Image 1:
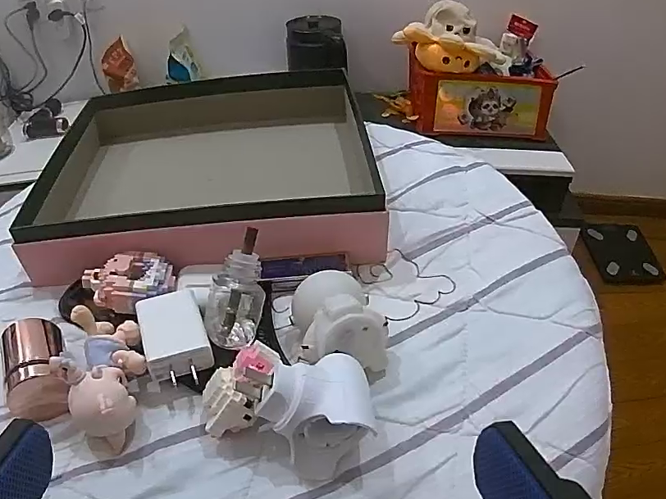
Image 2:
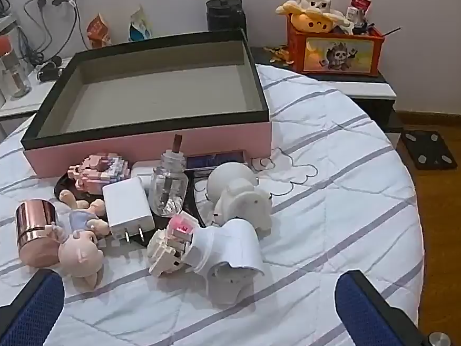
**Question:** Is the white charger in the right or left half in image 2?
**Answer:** Left

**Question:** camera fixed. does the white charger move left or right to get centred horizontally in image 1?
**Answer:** Right

